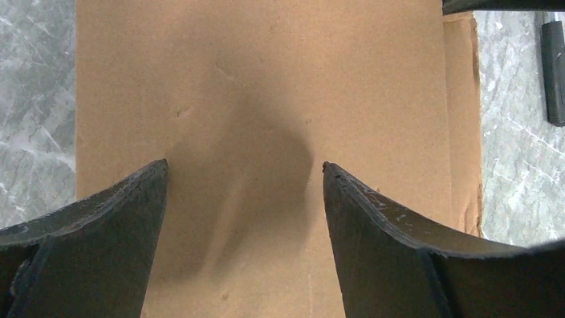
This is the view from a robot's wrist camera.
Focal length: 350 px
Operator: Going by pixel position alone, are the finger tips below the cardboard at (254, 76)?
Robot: yes
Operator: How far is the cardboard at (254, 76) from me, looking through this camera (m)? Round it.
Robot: 0.16
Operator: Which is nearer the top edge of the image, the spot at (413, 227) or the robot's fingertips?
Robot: the robot's fingertips
